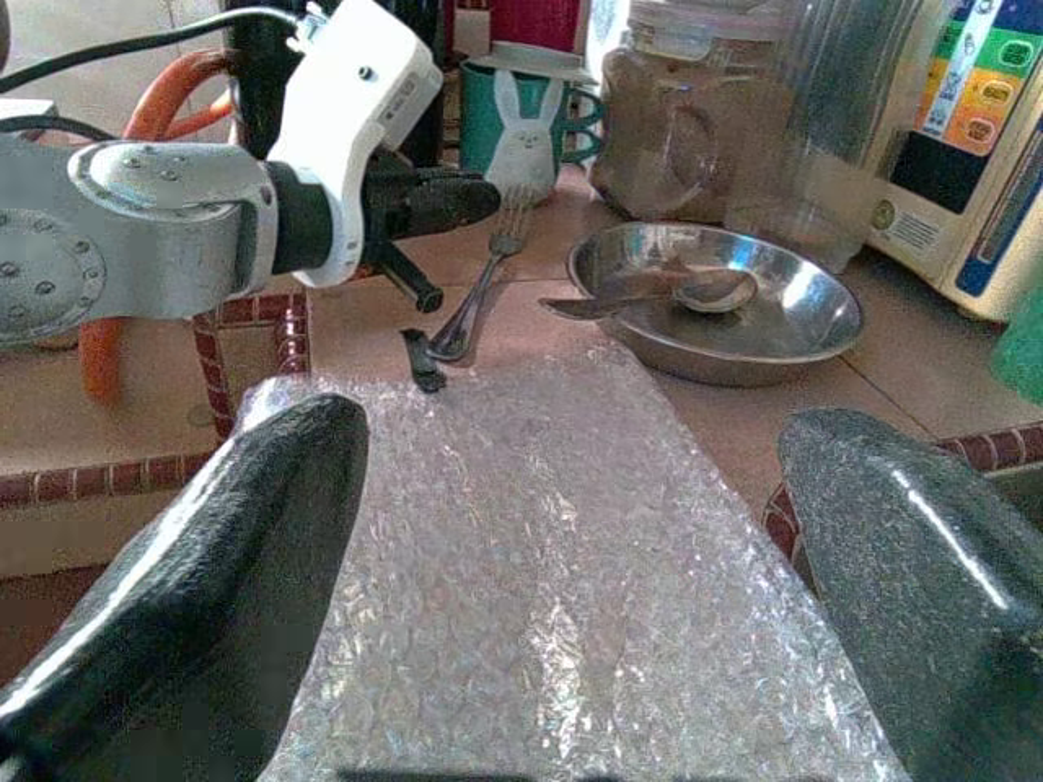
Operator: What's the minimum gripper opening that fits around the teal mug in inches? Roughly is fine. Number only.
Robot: 3
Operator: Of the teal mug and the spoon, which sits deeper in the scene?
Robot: teal mug
